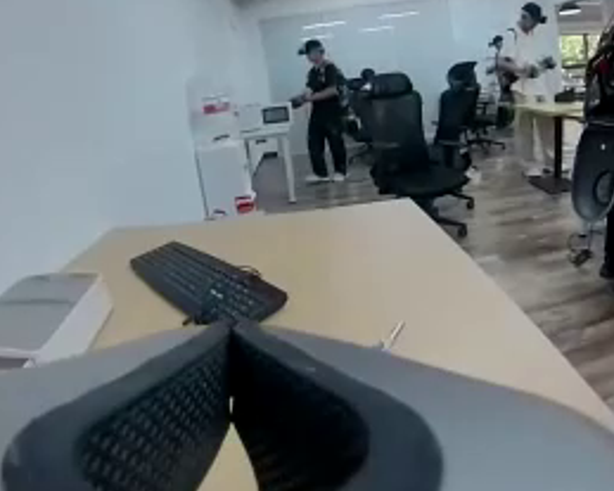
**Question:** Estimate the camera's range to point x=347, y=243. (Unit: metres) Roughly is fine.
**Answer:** ~0.90 metres.

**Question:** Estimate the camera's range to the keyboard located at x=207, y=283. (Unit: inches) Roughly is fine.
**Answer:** ~29 inches.

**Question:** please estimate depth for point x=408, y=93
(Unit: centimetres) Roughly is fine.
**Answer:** ~244 centimetres.

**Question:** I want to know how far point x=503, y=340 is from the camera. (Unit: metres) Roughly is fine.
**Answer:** ~0.53 metres.

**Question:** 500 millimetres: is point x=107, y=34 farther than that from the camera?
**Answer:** Yes.

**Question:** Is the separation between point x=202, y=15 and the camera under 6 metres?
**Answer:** Yes.

